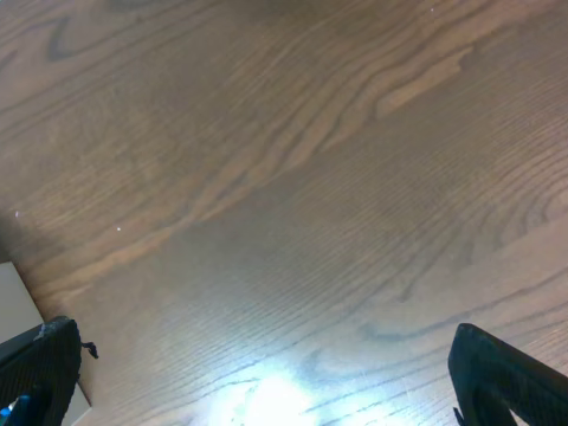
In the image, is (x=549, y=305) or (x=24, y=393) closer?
(x=24, y=393)

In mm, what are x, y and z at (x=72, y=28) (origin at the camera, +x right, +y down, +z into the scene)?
(-244, -213, 426)

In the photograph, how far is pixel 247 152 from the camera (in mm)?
418

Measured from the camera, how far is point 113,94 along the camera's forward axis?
42.3cm

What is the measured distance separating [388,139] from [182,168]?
22.5 centimetres

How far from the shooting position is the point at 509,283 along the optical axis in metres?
0.41

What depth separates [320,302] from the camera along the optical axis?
0.41 metres

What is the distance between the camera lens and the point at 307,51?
41.8 centimetres

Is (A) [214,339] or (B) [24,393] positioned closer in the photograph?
(B) [24,393]

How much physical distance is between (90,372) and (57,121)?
0.29 meters

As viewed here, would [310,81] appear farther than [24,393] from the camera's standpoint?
Yes

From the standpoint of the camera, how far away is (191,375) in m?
0.41

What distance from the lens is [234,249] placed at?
16.40 inches

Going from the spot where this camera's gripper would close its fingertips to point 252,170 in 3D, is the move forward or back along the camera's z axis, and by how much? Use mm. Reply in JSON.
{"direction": "forward", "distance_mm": 323}

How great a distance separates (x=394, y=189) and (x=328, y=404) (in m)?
0.24

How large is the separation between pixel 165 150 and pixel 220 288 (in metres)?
0.16

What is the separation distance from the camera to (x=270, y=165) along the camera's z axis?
417 millimetres

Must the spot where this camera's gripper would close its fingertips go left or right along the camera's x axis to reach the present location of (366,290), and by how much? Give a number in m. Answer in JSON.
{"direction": "right", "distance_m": 0.092}

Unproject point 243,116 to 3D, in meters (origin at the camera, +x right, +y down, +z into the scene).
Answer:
(-0.045, -0.106, 0.419)

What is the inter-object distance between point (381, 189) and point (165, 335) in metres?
0.28

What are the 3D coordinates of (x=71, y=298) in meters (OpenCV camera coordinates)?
(-0.242, 0.098, 0.421)

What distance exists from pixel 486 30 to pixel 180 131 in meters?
0.34

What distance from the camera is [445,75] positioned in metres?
0.41

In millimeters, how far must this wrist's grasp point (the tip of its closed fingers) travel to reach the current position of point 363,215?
332

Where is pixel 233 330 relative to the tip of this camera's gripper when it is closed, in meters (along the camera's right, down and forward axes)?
(-0.049, 0.093, 0.320)
